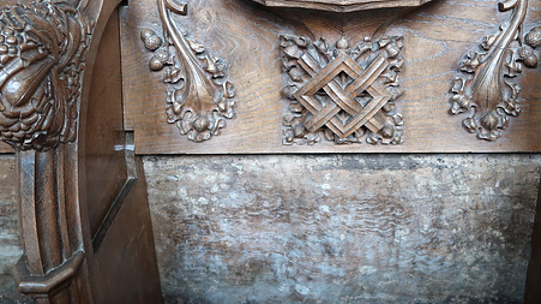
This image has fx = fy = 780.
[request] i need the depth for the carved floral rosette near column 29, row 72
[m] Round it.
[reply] Somewhere near 0.87 m.
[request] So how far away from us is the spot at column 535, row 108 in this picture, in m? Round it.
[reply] About 1.11 m.
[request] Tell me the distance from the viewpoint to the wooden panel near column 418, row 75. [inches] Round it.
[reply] Its depth is about 44 in.
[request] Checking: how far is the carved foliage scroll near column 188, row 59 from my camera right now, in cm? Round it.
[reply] Its depth is about 109 cm.
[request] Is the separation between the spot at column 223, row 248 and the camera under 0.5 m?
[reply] no
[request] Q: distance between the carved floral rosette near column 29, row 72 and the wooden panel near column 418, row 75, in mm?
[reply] It comes to 516 mm.
